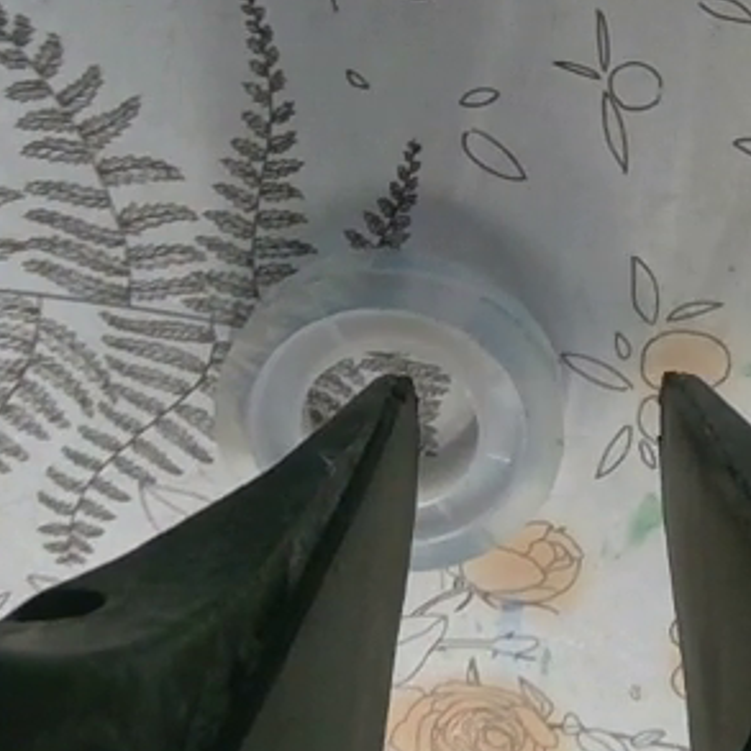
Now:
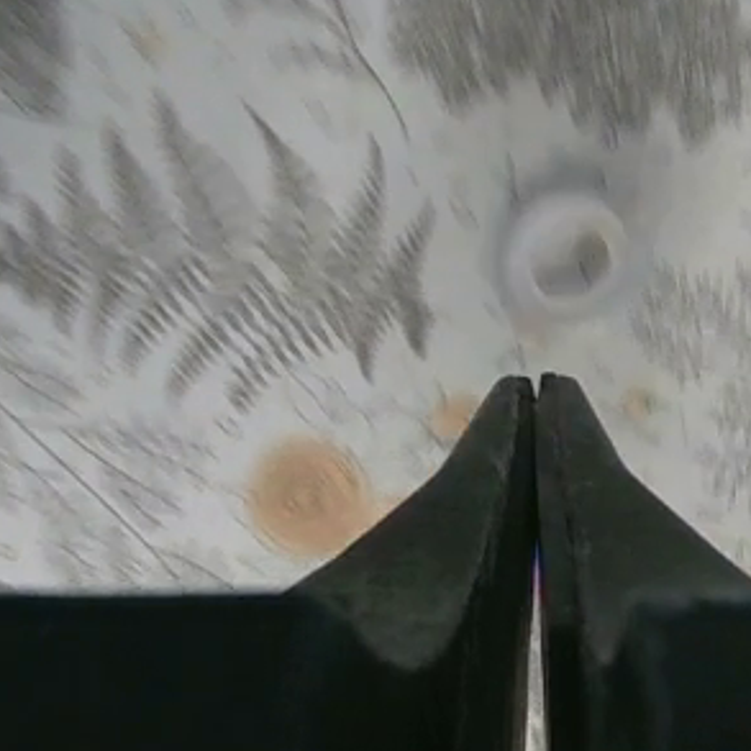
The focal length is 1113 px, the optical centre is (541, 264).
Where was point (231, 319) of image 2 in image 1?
[7, 408]
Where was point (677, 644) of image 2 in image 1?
on the gripper
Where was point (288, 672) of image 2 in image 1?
on the gripper
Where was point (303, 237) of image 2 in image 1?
[123, 235]
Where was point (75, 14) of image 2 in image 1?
out of view
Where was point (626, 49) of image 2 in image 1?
out of view
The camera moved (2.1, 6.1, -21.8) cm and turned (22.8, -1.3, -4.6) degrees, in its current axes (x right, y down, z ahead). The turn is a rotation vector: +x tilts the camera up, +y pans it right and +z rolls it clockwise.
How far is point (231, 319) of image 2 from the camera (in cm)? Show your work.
Match in image 1: (7, 408)
Lens distortion: small
Without the rotation = (7, 408) rotated by (-22.8, 1.3, 4.6) degrees = (-63, 854)
Shift in y = 854 - 319 = 535 px
Pixels from centre = 854 - 264 = 590 px
Depth = (focal length * move down - pixels from centre * move ahead) / shift = (1113 * 6.1 - 590 * (-21.8)) / 535 = (6789.3 - (-12862)) / 535 = 19651.3 / 535 = 36.7 cm
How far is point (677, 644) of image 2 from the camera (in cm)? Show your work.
Match in image 1: it moves with the camera, so can't triangulate
Depth ≈ 3.4 cm
